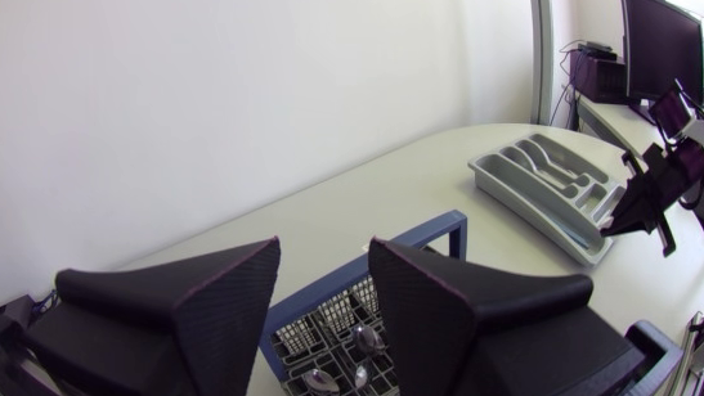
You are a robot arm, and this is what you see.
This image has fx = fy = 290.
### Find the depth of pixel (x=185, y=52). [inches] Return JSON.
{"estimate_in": 17.9}

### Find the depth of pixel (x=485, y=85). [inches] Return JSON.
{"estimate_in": 37.5}

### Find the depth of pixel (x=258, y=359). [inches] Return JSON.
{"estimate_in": 14.3}

